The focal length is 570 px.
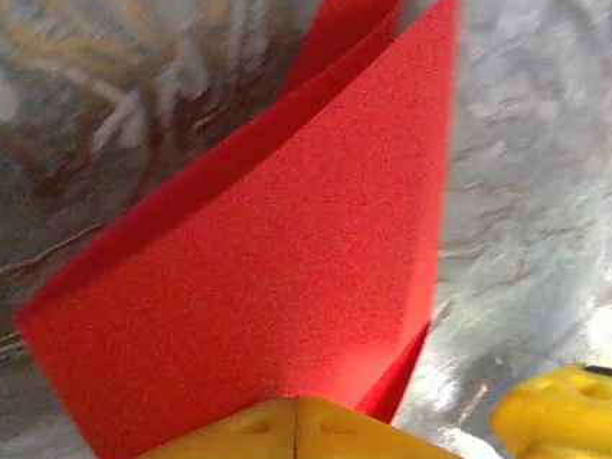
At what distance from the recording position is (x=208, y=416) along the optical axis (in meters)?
0.081

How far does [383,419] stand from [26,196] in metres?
0.117

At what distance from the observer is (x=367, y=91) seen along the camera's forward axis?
0.099m

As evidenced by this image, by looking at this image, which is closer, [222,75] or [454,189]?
[222,75]

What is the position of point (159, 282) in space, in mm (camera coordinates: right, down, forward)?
(-18, 7, 71)

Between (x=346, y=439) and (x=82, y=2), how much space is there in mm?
66

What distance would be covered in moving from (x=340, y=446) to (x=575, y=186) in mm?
174

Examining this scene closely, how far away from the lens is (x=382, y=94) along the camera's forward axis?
0.341 ft

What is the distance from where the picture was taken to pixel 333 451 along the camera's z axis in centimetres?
7.2

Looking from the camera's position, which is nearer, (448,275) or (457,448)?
(448,275)

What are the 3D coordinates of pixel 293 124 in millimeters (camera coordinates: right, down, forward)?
(-2, -17, 90)

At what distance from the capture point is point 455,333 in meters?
0.189

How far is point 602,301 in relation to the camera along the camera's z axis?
30.6 centimetres

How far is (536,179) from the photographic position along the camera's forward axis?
185mm

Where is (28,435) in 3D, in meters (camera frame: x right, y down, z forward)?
(-0.044, 0.033, 0.088)

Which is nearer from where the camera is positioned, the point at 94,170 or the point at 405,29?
the point at 94,170

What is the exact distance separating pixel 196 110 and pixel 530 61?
4.16 inches

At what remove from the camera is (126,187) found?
0.083 meters

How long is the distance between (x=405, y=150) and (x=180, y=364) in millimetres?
67

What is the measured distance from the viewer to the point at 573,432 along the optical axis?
172 mm

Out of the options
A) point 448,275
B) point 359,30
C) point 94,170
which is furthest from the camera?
point 448,275

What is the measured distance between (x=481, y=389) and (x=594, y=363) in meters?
0.163

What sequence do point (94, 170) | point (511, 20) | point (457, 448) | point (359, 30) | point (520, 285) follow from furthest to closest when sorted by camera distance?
point (457, 448) > point (520, 285) > point (511, 20) > point (359, 30) > point (94, 170)
